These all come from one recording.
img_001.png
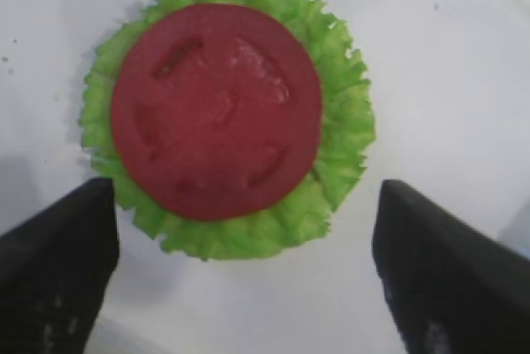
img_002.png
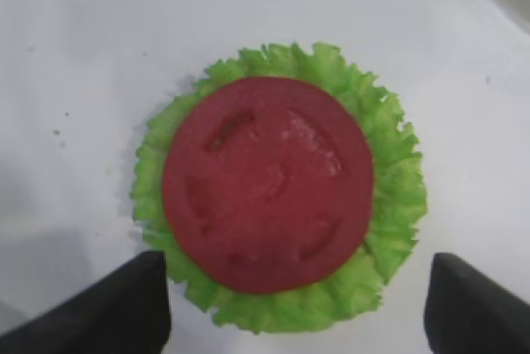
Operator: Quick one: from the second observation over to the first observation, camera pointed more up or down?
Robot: down
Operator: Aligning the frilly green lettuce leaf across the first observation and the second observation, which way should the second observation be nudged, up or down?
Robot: up
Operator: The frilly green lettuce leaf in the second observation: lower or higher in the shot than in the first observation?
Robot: lower
